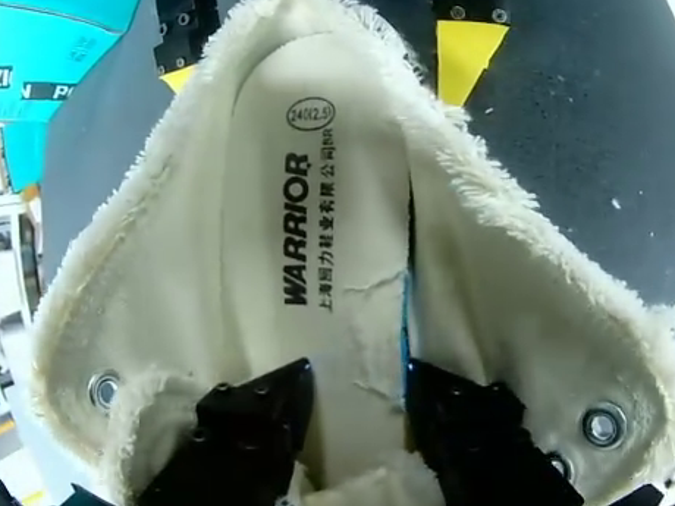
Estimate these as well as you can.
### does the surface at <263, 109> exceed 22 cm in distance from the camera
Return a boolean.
false

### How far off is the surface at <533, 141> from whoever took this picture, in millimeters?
89 mm

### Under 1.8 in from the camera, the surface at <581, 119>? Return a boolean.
false

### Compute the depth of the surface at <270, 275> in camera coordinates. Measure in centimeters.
10.7 cm

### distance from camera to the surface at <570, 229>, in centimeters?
8.8 cm

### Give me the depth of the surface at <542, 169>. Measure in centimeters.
9.0 cm

